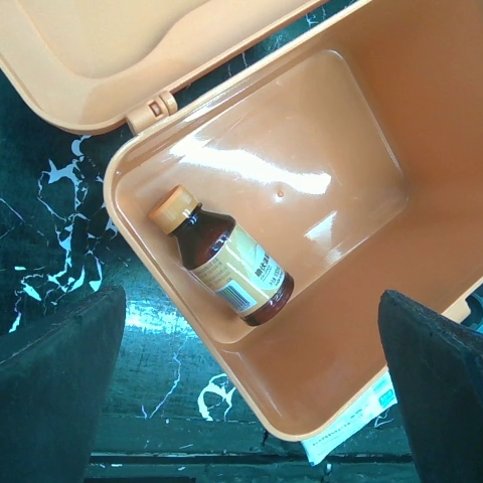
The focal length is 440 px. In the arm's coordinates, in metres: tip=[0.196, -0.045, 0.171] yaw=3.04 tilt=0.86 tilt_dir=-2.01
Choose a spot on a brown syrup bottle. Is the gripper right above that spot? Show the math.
Brown syrup bottle: pixel (225, 260)
Where the gripper would land: (178, 257)
Offset right in the image ≈ 0.025 m
Offset up in the image ≈ 0.000 m
Image right, in the arm's axes = (cos(yaw), sin(yaw)) = (cos(3.04), sin(3.04)) = (-0.995, 0.101)
Image up, in the arm's axes = (-sin(yaw), cos(yaw)) = (-0.101, -0.995)
Move = offset right * image right + offset up * image up = 0.025 * (-0.995, 0.101) + 0.000 * (-0.101, -0.995) = (-0.025, 0.003) m
Target = tip + move = (0.196, -0.045) + (-0.025, 0.003) = (0.171, -0.042) m
Distance to move = sqrt((-0.025)^2 + 0.003^2) = 0.025 m
Lined up (within 0.02 m)? 0.025 >= 0.02, so no
